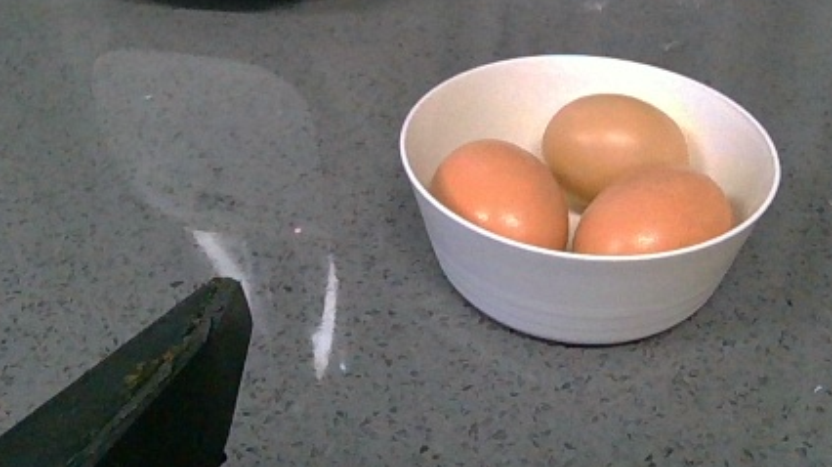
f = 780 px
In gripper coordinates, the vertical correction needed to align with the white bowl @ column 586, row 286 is 2.9 inches down.
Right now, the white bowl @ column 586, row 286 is 4.5 inches from the gripper tips.
